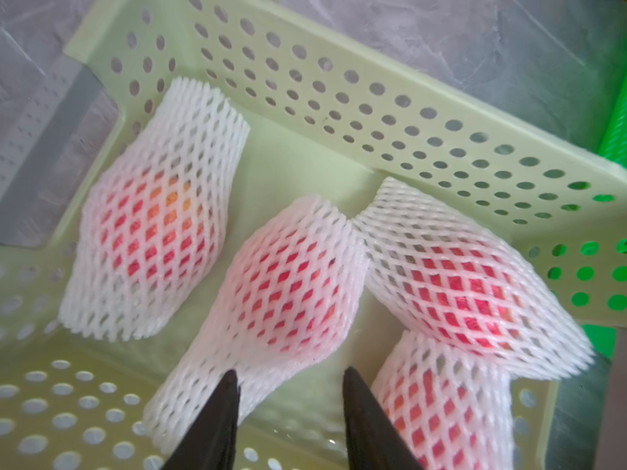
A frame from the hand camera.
In the gripper's frame, where vertically is the green basket seen at (27, 392) compared with the gripper's line of pointing, in mm? Reply in plain English.

Measured in the wrist cam image, the green basket seen at (27, 392)'s vertical distance from the end effector's aim line is 31mm down.

